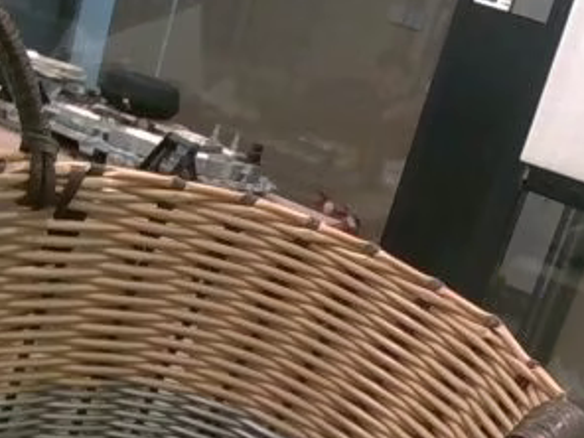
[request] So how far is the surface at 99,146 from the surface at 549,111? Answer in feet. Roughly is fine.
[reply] Roughly 3 feet
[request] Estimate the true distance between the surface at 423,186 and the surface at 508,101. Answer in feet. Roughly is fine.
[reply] Roughly 1 foot
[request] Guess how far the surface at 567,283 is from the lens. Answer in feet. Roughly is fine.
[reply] Roughly 6 feet
